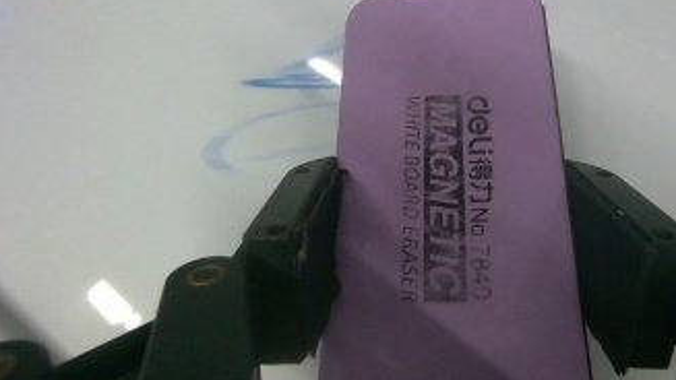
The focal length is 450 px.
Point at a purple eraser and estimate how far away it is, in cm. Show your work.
Position in the image: (455, 339)
Opposite edges: (344, 201), (565, 201)
Apparent size = 565 − 344 = 221 px
Real size ≈ 4.1 cm
Distance from the camera = focal length × real size / apparent size = 450 × 4.1 / 221 = 8.3 cm
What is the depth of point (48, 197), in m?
0.138
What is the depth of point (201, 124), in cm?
14.2
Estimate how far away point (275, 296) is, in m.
0.069
